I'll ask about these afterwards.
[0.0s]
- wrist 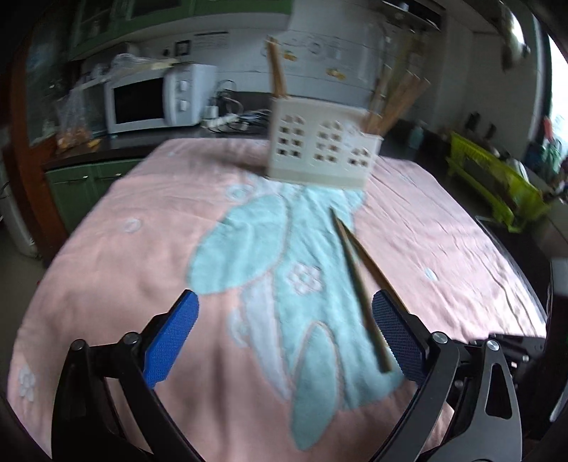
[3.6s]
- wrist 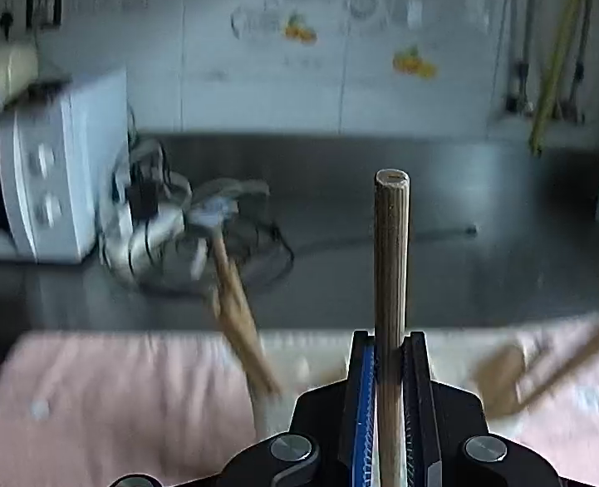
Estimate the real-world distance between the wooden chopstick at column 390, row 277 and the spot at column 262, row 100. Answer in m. 0.952 metres
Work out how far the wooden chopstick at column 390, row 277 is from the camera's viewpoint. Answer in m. 0.114 metres
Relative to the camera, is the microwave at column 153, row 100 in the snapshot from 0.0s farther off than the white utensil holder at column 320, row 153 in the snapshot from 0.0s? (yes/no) yes
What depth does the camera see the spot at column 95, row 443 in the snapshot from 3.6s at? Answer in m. 0.428 metres
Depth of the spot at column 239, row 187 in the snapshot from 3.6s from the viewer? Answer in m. 1.020 metres
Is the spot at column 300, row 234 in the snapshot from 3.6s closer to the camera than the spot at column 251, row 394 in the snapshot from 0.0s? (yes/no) no
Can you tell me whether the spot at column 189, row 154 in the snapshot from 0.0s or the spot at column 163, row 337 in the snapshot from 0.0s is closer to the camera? the spot at column 163, row 337 in the snapshot from 0.0s
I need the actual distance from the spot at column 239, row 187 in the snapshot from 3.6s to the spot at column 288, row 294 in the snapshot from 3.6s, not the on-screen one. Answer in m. 0.377 metres
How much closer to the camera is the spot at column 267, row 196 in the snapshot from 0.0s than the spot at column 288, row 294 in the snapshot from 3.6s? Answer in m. 0.373 metres
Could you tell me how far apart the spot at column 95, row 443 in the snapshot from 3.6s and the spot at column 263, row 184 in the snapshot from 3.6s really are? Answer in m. 0.711 metres
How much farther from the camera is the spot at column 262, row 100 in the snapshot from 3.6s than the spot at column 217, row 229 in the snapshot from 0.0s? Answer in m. 0.756 metres
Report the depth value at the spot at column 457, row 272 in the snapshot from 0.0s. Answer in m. 0.246 metres
